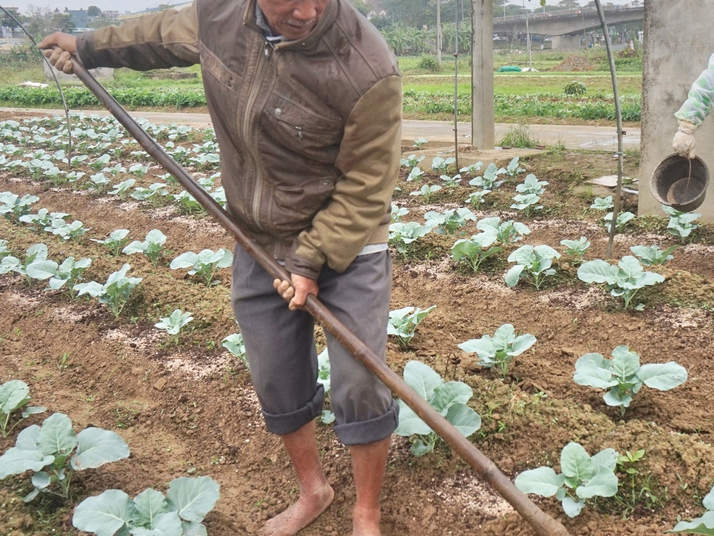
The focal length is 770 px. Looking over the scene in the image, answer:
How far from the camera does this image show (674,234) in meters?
5.32

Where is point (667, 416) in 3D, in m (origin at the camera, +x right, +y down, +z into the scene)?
(1.18, 0.57, 2.81)

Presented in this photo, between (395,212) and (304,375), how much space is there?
3967 mm

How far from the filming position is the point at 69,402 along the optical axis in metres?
3.65

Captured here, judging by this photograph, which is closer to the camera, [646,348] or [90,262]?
[646,348]

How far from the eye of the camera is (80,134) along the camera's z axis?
13135 mm

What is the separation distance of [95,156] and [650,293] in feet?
29.0

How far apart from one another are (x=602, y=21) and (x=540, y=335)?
1.77 m

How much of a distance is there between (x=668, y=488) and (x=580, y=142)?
8803 millimetres

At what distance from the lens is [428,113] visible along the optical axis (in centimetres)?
1657

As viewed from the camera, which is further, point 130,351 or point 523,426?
point 130,351

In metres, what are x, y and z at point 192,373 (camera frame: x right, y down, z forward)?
(-0.75, 0.49, 3.74)

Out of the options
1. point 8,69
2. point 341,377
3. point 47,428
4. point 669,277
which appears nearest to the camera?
point 341,377

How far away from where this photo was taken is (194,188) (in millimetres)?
2518

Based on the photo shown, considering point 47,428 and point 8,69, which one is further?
point 8,69

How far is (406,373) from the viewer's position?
268 centimetres

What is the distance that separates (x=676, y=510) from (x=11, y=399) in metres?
2.42

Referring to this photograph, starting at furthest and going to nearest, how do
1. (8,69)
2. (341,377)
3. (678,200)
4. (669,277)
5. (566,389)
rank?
(8,69) > (678,200) > (669,277) > (566,389) > (341,377)

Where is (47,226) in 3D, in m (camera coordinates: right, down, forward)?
(-2.48, -0.34, 6.69)

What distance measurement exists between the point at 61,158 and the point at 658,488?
33.7 ft

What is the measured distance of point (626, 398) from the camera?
110 inches

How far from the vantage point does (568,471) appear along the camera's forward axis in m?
2.28

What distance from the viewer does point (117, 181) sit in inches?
353
